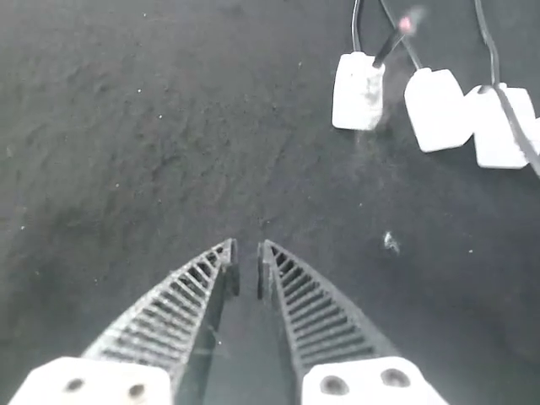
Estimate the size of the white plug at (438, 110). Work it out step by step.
Actual size ~ 5.7 cm
Edges: (426, 68), (449, 148)
Size in pixels = sqrt((449 - 426)**2 + (148 - 68)**2) = 83 px
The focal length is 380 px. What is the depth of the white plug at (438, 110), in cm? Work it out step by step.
Depth = focal length * actual size / size in pixels = 380 * 5.7 / 83 = 26.1 cm
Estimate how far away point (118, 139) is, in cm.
26.5
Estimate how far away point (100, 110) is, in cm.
27.4
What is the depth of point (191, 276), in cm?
11.1
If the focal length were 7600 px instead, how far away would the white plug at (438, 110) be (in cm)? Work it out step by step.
Depth = focal length * actual size / size in pixels = 7600 * 5.7 / 83 = 521.9 cm
